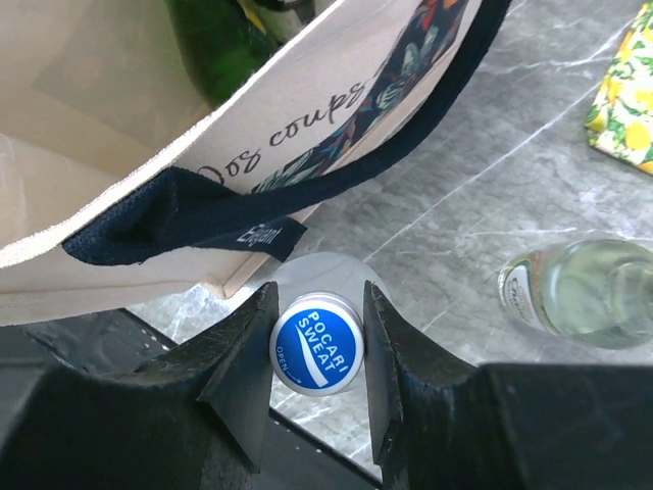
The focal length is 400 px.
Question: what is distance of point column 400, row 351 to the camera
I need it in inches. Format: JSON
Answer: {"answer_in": 3.3}

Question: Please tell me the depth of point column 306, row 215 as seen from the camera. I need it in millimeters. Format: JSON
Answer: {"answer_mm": 346}

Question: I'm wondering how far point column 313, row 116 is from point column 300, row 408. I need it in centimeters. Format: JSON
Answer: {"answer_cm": 26.1}

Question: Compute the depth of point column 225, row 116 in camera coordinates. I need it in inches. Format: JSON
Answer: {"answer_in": 4.8}

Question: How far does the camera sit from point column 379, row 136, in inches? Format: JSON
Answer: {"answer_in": 12.8}

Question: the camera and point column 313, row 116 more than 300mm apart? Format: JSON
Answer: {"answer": false}

